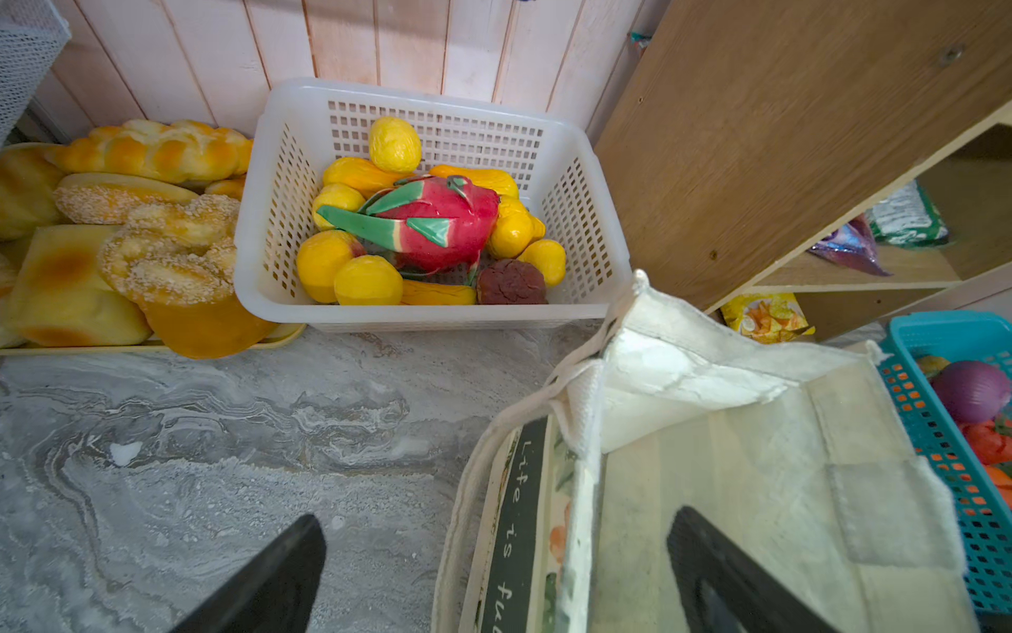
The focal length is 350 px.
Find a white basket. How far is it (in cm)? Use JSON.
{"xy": [428, 317], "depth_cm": 28.7}
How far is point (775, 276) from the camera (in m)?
0.305
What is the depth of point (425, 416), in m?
0.357
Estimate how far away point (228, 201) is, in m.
0.321
